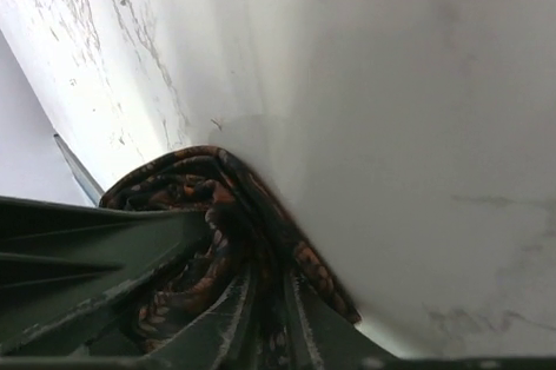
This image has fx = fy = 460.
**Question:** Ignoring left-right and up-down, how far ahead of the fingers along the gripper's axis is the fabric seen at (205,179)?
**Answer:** 2.8 centimeters

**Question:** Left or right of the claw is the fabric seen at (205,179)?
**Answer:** Left

